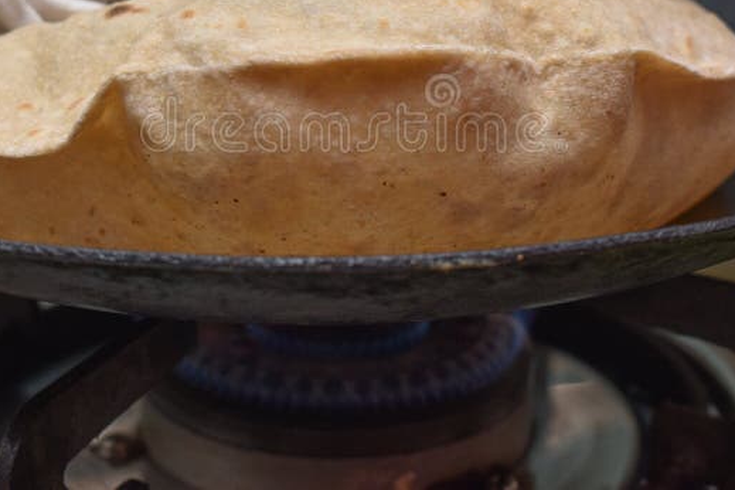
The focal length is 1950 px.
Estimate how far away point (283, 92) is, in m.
0.36
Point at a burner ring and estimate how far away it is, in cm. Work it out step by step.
Position in the image: (353, 377)
Opposite edges: (174, 374), (517, 357)
Span in pixels = sqrt((517 - 174)**2 + (374 - 357)**2) = 343 px
True span ~ 7.8 cm
Depth = focal length * true span / span in pixels = 1950 * 7.8 / 343 = 44.3 cm
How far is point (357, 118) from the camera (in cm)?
36.5
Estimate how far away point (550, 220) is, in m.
0.38
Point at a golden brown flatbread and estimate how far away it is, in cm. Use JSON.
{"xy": [342, 114], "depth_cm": 36.5}
